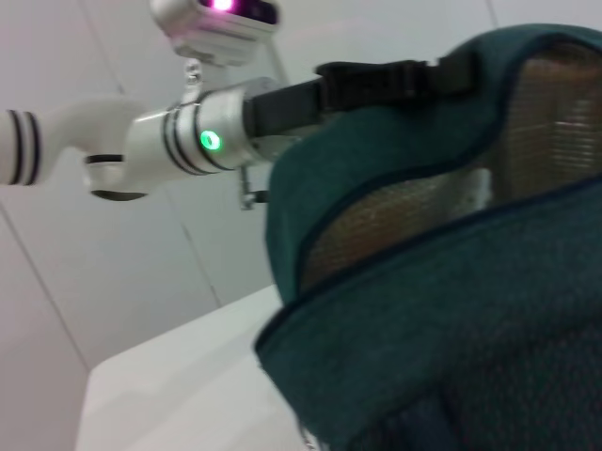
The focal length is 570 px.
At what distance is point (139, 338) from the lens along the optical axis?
137.3 centimetres

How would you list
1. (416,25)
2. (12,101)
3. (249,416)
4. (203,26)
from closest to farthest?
(203,26) < (249,416) < (416,25) < (12,101)

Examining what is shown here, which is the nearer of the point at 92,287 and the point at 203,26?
the point at 203,26

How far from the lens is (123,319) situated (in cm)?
135.7

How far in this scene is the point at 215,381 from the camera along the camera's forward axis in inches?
23.29

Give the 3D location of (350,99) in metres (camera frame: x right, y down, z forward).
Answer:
(0.022, -0.064, 0.284)

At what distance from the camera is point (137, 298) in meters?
1.353

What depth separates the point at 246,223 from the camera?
4.470 feet

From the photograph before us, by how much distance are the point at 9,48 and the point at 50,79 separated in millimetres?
98

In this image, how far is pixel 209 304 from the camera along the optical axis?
1.386 meters

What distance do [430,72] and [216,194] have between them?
109.5cm

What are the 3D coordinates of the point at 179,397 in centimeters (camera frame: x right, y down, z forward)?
(-13.1, 17.4, 58.5)

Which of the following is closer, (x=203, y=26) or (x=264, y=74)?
(x=203, y=26)

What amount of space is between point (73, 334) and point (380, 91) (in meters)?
1.255

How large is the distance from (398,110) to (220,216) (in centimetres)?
110.2

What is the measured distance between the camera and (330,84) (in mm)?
286

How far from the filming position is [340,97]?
0.938 feet

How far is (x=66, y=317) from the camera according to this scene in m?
1.333

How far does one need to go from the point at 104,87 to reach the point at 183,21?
0.964 meters

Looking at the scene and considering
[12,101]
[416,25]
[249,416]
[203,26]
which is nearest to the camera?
[203,26]

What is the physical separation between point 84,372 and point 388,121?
4.252 ft

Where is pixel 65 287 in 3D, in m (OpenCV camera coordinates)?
(-0.555, 0.137, 1.319)

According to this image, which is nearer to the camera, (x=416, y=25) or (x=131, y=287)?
(x=416, y=25)
